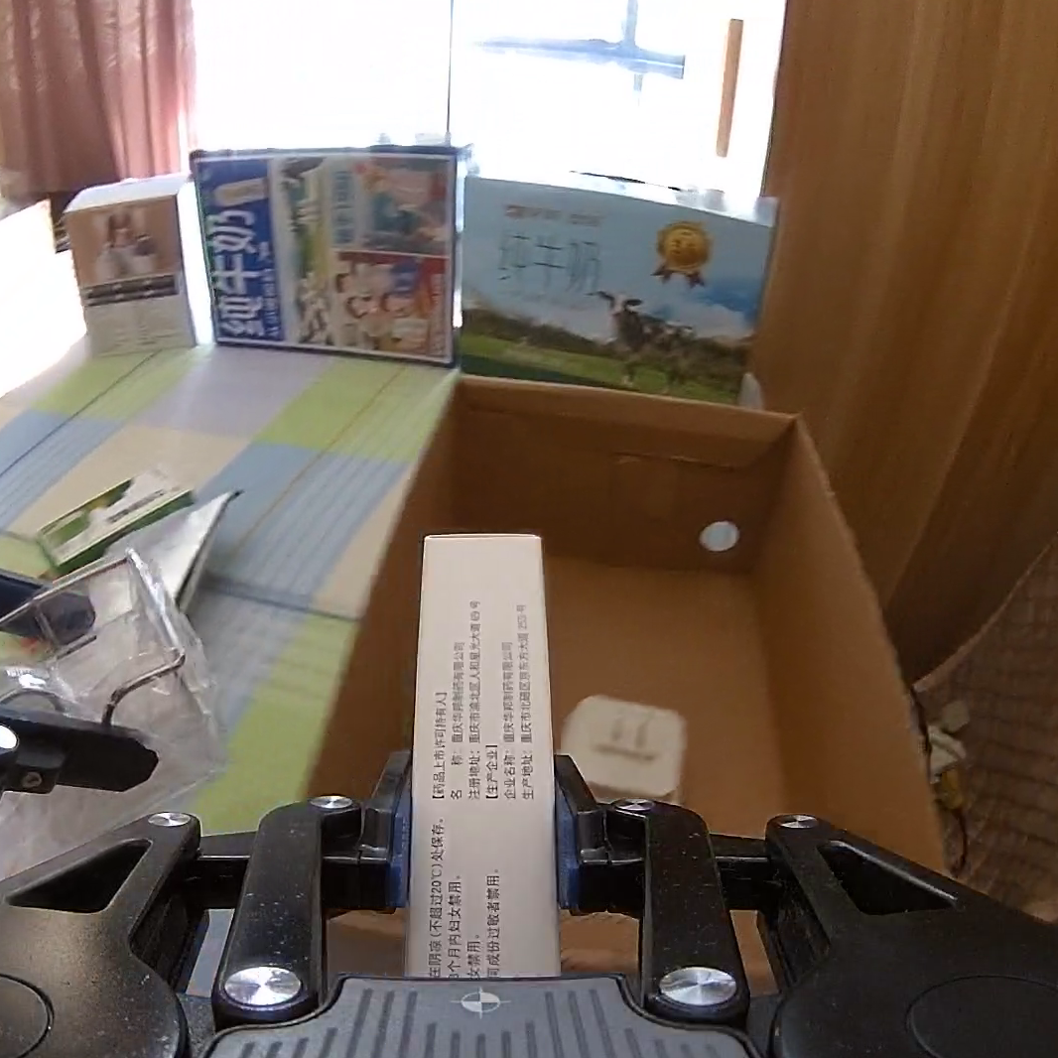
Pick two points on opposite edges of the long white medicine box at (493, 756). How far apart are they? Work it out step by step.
True span: about 2.4 cm
Edges: (412, 756), (554, 756)
Span in pixels = 554 - 412 = 142 px
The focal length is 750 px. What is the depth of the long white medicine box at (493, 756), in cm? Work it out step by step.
Depth = focal length * true span / span in pixels = 750 * 2.4 / 142 = 12.7 cm
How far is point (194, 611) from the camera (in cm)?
46.3
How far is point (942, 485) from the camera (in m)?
0.76
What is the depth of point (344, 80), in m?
1.40
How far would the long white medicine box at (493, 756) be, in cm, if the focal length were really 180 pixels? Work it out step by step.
Depth = focal length * true span / span in pixels = 180 * 2.4 / 142 = 3.0 cm
